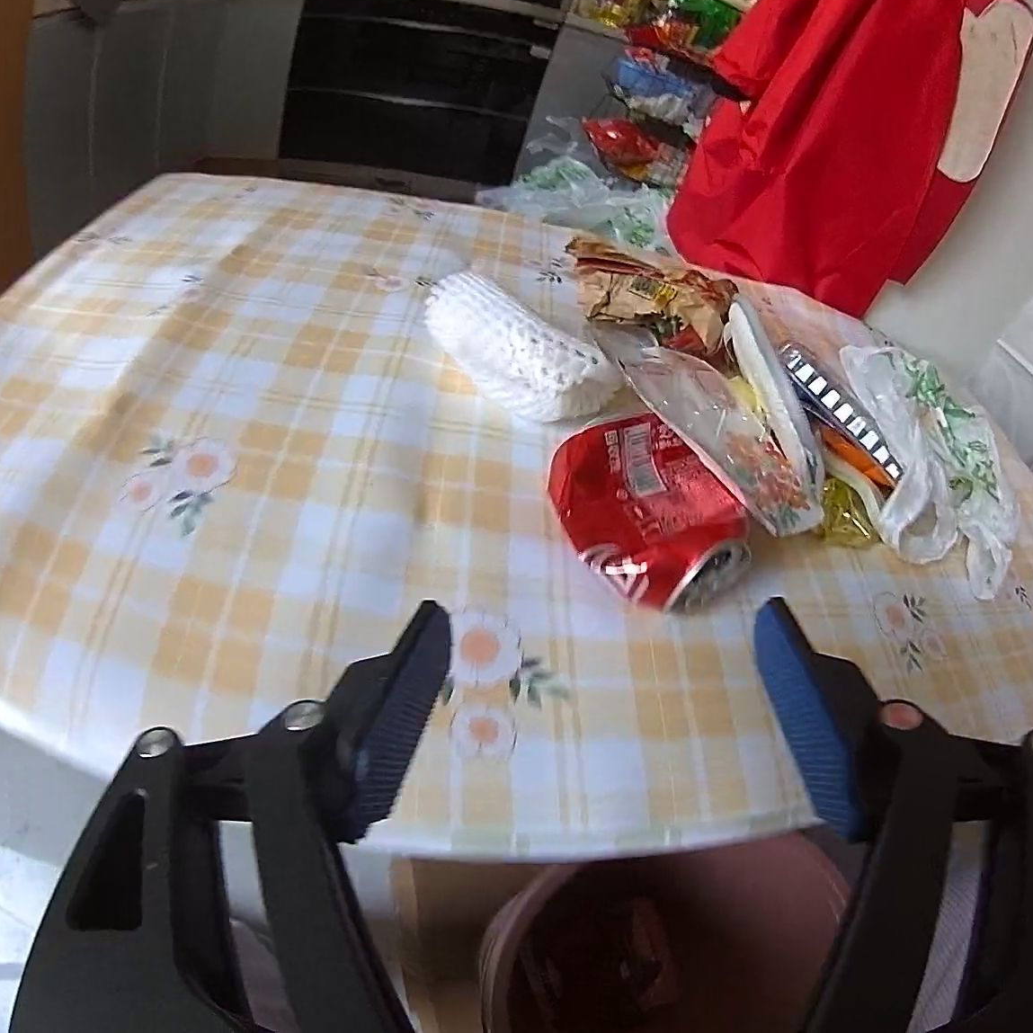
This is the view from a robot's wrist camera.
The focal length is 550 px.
The longest side of the white knitted cloth is approximately 13.1 centimeters.
Measured in 3D, the distance from the white knitted cloth at (x=546, y=373) to the crushed red can at (x=640, y=507) is 10.0 centimeters.
The distance between the lens and the red apron is 57.3 centimeters.
To grasp the crushed red can, the gripper must open about 10.5 centimeters.
